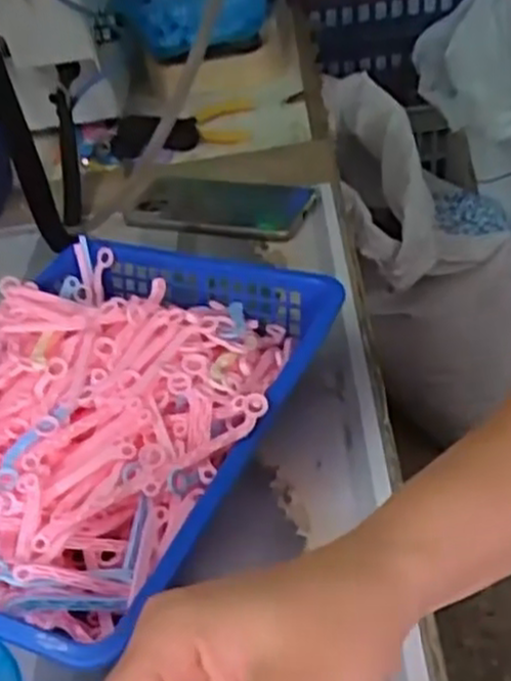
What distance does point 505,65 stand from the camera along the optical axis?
126.4cm

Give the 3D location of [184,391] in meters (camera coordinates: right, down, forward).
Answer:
(-0.038, 0.028, 0.424)

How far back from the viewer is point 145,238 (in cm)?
70.2

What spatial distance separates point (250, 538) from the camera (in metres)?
0.423

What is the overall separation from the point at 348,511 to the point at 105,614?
14.5 centimetres

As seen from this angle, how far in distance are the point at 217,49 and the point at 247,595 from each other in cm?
75.5

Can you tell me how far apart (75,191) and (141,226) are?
119 millimetres

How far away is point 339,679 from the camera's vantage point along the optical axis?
0.224m

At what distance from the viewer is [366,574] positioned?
240 mm

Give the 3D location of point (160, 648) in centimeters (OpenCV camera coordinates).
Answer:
(-2.8, 9.0, 22.0)

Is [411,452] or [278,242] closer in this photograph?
[278,242]

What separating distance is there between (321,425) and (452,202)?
863 mm

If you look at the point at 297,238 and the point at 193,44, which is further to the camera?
the point at 193,44

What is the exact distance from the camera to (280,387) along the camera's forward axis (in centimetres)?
42.9

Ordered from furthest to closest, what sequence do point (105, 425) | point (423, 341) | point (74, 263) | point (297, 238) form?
point (423, 341), point (297, 238), point (74, 263), point (105, 425)

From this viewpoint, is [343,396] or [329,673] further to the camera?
[343,396]

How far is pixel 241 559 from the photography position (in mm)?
412

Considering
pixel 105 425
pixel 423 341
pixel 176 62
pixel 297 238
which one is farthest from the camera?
pixel 423 341

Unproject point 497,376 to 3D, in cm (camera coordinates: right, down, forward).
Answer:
(41.8, 6.5, 134.9)

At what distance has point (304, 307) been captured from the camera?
519mm

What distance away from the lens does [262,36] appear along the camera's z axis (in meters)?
0.889

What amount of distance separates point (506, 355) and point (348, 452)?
3.083ft

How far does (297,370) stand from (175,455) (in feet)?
0.300
